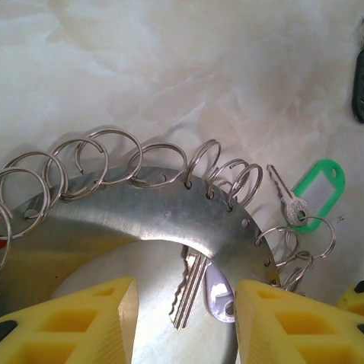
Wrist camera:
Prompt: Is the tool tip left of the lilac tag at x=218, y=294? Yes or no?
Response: Yes.

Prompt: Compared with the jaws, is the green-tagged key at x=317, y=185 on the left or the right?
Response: Right.

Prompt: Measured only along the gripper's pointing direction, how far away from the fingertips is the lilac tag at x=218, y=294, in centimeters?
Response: 2.7 centimeters.

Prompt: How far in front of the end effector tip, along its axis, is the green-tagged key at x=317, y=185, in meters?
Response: 0.077 meters.

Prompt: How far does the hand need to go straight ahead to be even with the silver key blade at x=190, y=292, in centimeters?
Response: 2.4 centimeters.

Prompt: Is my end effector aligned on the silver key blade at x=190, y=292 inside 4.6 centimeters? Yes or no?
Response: Yes.

